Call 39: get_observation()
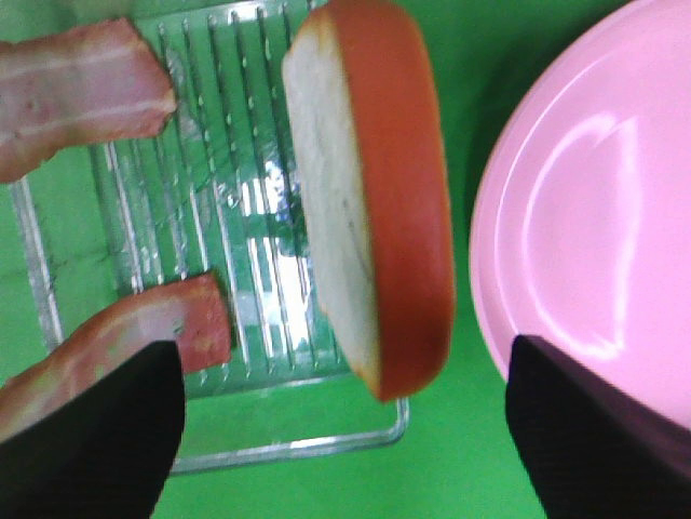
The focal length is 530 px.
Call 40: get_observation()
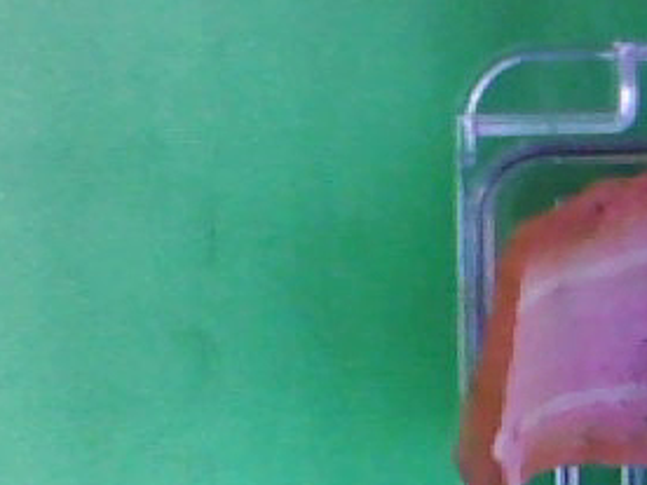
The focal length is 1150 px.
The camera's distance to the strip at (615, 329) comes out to 18.0 cm.
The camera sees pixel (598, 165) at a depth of 18.4 cm.
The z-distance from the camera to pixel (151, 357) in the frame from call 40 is 19.6 cm.
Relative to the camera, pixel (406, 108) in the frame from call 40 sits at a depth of 18.7 cm.
